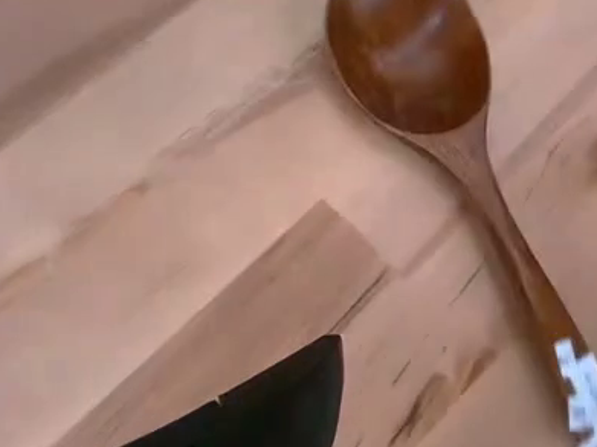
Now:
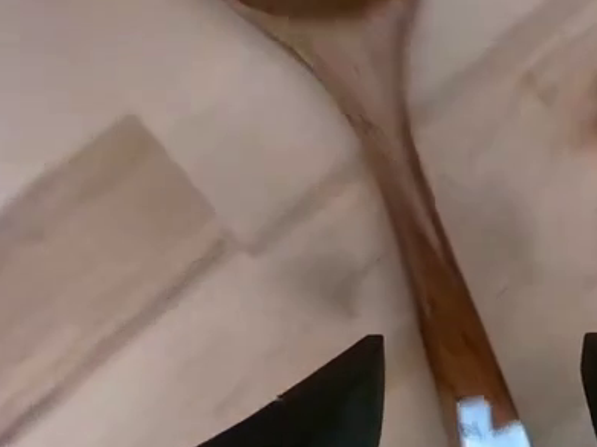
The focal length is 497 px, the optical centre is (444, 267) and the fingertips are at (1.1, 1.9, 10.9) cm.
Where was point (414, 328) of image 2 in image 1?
[509, 311]
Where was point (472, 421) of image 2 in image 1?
[563, 355]
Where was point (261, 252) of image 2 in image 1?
[409, 275]
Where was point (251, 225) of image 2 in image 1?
[401, 259]
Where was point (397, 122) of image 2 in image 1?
[490, 182]
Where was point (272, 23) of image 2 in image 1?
[412, 136]
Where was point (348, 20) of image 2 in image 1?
[454, 131]
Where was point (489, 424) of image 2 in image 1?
[573, 355]
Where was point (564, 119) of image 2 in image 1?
[575, 173]
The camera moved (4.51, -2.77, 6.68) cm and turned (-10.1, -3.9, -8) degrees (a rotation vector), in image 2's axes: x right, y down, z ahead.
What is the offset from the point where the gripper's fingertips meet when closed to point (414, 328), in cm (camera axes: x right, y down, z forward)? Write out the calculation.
Same point in image 1: (509, 311)
Lens distortion: small
With the camera's turn undone = (509, 311) rotated by (10.1, 3.9, 8) degrees = (543, 235)
Parallax in x = 543 - 414 = 129 px
Pixels from centre = 543 - 444 = 99 px
Depth = (focal length * move right - pixels from centre * move ahead) / parallax = (497 * 4.51 - 99 * 6.68) / 129 = (2241.47 - 661.32) / 129 = 1580.15 / 129 = 12.2 cm
Right of the camera = (x - centre x) * depth / focal length = (414 - 444) * 12.2 / 497 = -0.7 cm
Down from the camera = (y - centre y) * depth / focal length = (328 - 267) * 12.2 / 497 = 1.5 cm
Offset = (right, down, depth) - fingertips = (-0.7, 1.5, 12.2) - (1.1, 1.9, 10.9) = (-1.8, -0.4, 1.3) cm
If I closed now, would that point be between the fingertips? maybe
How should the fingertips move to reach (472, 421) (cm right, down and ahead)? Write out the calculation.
Same point in image 1: (563, 355)
Lens distortion: small
With the camera's turn undone = (563, 355) rotated by (10.1, 3.9, 8) degrees = (589, 285)
Parallax in y = 285 - 421 = -136 px
Pixels from centre = 285 - 267 = 18 px
Depth = (focal length * move down - pixels from centre * move ahead) / parallax = (497 * (-2.77) - 18 * 6.68) / (-136) = (-1376.69 - 120.24) / (-136) = -1496.93 / (-136) = 11.0 cm
Right of the camera = (x - centre x) * depth / focal length = (472 - 444) * 11.0 / 497 = 0.6 cm
Down from the camera = (y - centre y) * depth / focal length = (421 - 267) * 11.0 / 497 = 3.4 cm
Offset = (right, down, depth) - fingertips = (0.6, 3.4, 11.0) - (1.1, 1.9, 10.9) = (-0.5, 1.5, 0.1) cm
If I closed now, would that point be between the fingertips? maybe
